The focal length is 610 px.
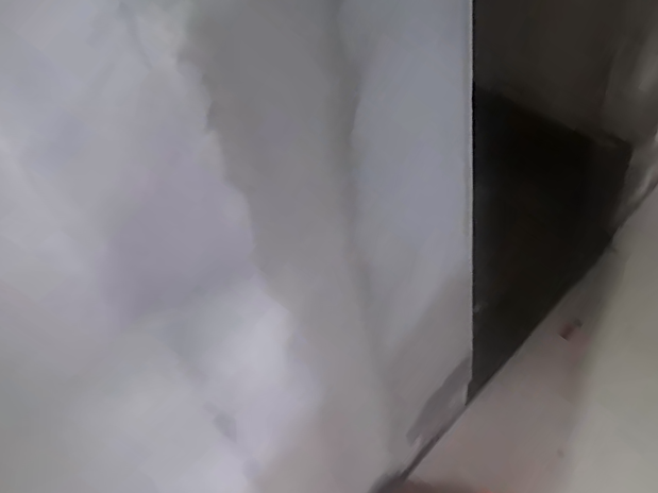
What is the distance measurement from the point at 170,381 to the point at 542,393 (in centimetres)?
101.1

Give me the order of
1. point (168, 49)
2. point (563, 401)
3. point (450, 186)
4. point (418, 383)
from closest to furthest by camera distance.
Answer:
1. point (168, 49)
2. point (450, 186)
3. point (418, 383)
4. point (563, 401)

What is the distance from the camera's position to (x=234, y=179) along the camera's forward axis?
0.731 m

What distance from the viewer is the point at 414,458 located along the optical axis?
57.54 inches

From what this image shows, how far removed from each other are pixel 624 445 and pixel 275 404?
0.891m

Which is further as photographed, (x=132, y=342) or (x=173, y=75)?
(x=132, y=342)

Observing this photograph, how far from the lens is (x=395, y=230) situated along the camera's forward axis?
0.954 metres

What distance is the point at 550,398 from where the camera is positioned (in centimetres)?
146.6

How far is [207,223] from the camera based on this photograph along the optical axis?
74.7 cm

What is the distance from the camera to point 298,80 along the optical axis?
713mm

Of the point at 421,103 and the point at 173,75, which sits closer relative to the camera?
the point at 173,75

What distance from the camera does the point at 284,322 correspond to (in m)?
0.896

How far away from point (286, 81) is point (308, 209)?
18.6 centimetres

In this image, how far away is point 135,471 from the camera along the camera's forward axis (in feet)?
2.888

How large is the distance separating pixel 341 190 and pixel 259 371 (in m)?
0.292

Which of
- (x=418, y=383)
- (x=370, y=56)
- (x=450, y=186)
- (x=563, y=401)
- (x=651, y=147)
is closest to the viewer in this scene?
(x=370, y=56)

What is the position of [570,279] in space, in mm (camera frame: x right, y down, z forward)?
(759, 107, 1813)

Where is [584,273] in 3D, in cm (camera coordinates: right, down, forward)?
(79.5, 8.5, 178.8)

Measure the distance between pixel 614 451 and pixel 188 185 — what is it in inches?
46.54

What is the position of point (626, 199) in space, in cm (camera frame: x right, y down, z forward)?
(93.1, -15.0, 177.3)

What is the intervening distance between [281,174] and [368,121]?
140 mm

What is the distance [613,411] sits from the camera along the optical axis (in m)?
1.382

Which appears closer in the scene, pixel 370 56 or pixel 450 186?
pixel 370 56
